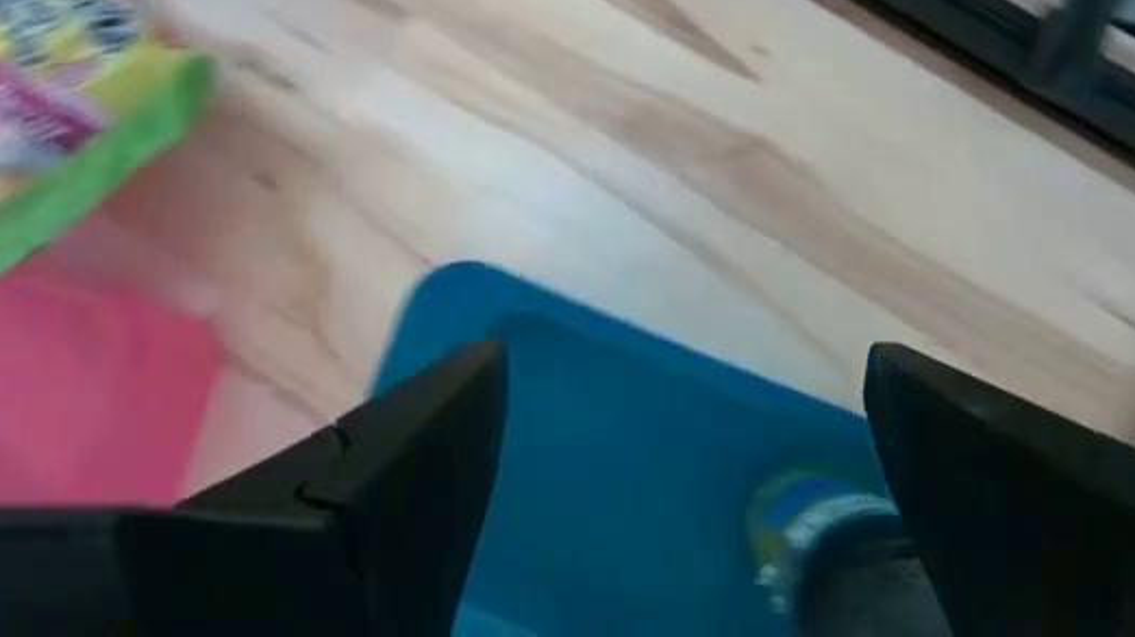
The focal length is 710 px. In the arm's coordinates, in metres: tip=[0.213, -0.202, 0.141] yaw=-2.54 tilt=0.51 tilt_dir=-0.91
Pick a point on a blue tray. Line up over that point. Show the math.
Blue tray: pixel (651, 433)
Where the gripper would land: (668, 364)
Error right in the picture ≈ -0.007 m
Error up in the picture ≈ -0.026 m
Picture right, in the arm's axes = (cos(yaw), sin(yaw)) = (cos(-2.54), sin(-2.54)) = (-0.824, -0.566)
Picture up, in the arm's axes = (-sin(yaw), cos(yaw)) = (0.566, -0.824)
Move = error right · picture right + error up · picture up = -0.007 · (-0.824, -0.566) + (-0.026) · (0.566, -0.824) = (-0.009, 0.025) m
Goal = tip + move = (0.213, -0.202) + (-0.009, 0.025) = (0.204, -0.177) m
Length of the move = √((-0.009)² + 0.025²) = 0.027 m
Already lined up (within 0.02 m)? 0.027 ≥ 0.02, so no
